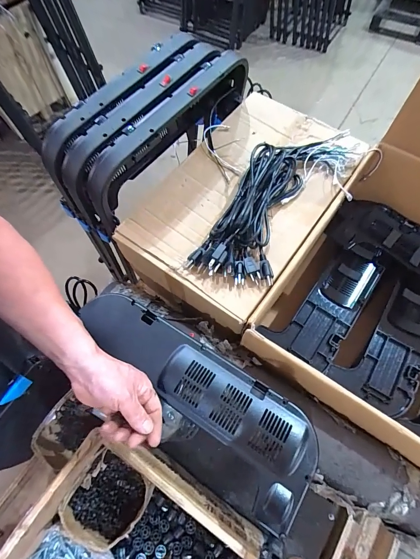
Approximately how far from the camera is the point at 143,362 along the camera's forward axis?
535 millimetres

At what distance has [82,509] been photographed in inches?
22.71

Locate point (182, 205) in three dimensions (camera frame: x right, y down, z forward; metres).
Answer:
(-0.062, -0.167, 0.653)

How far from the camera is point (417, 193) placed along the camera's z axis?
2.279ft

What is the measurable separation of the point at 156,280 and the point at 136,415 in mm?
318

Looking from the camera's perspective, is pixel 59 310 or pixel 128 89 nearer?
pixel 59 310

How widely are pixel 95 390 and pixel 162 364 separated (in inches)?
5.68

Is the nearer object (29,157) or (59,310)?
(59,310)

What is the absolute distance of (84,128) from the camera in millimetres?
561

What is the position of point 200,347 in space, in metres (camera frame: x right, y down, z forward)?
(-0.017, 0.123, 0.525)

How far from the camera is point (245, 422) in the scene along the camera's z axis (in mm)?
461

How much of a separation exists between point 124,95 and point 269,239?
0.430 metres

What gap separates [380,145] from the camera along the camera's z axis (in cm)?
64.7

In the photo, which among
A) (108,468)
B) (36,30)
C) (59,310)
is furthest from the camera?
(36,30)

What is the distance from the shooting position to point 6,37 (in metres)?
1.771

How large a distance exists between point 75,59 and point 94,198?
1.909m

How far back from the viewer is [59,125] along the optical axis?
0.577 metres

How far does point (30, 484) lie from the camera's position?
0.659 meters

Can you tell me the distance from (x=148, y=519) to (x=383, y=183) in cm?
91.8

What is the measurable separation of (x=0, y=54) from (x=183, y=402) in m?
2.428

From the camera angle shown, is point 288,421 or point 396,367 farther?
point 396,367

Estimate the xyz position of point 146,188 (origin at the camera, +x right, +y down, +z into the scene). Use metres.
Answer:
(-0.145, -0.207, 0.661)

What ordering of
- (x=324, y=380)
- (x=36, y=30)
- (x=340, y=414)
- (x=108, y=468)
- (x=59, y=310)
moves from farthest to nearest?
(x=36, y=30) > (x=108, y=468) > (x=340, y=414) > (x=324, y=380) > (x=59, y=310)
